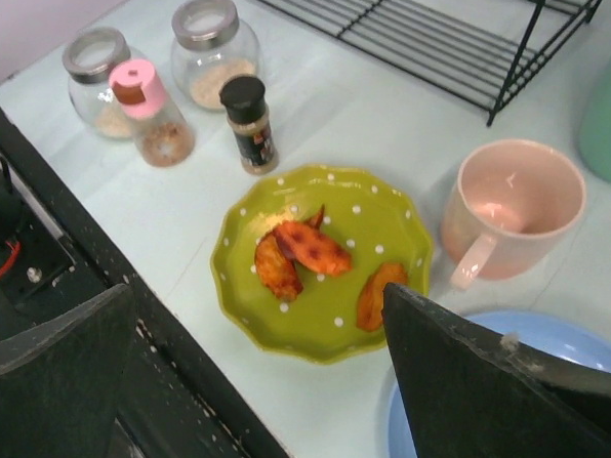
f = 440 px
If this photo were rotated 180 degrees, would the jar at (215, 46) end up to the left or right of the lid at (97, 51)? left
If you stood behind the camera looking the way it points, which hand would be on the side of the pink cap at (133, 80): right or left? left
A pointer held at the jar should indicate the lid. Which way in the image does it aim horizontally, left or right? left
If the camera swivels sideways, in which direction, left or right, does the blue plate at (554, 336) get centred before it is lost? right
